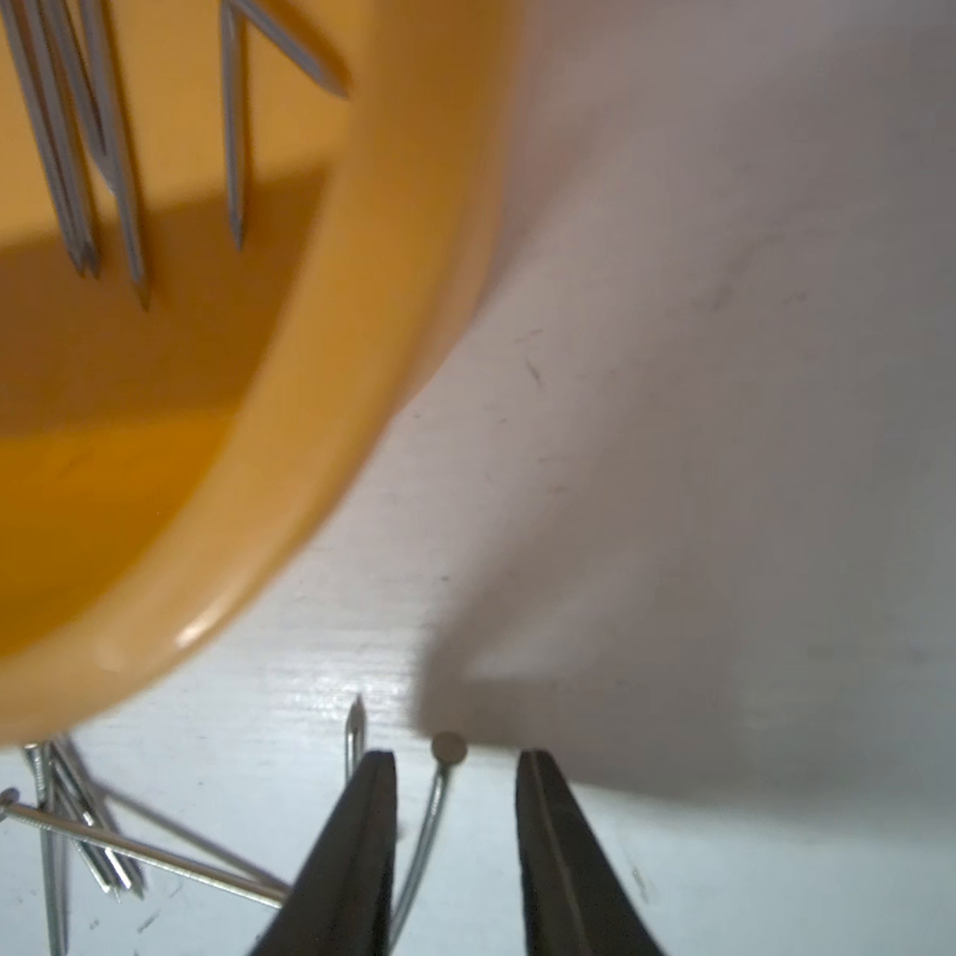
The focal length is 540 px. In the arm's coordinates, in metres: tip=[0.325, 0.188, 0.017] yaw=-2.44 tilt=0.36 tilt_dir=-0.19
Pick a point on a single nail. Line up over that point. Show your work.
Single nail: pixel (447, 749)
Spot straight below the gripper: (465, 747)
Gap right in the image ≈ -0.003 m
Gap up in the image ≈ 0.000 m
Image right, in the arm's axes = (cos(yaw), sin(yaw)) = (cos(-2.44), sin(-2.44)) = (-0.764, -0.645)
Image up, in the arm's axes = (-sin(yaw), cos(yaw)) = (0.645, -0.764)
Move = gap right · image right + gap up · image up = -0.003 · (-0.764, -0.645) + 0.000 · (0.645, -0.764) = (0.002, 0.002) m
Target = tip + move = (0.325, 0.188) + (0.002, 0.002) = (0.327, 0.190) m
Length of the move = √(0.002² + 0.002²) = 0.003 m
Already lined up (within 0.02 m)? 0.003 < 0.02, so yes
